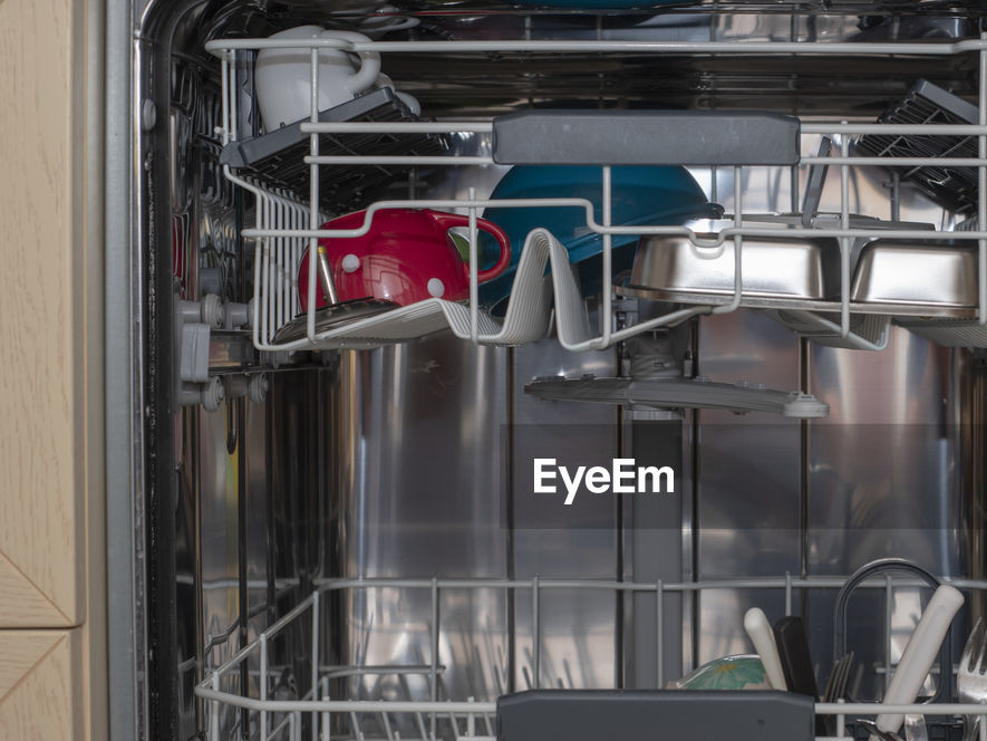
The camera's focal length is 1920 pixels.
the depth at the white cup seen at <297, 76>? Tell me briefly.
112.1 cm, roughly.
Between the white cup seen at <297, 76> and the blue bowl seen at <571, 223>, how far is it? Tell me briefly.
Just about 19.2 cm.
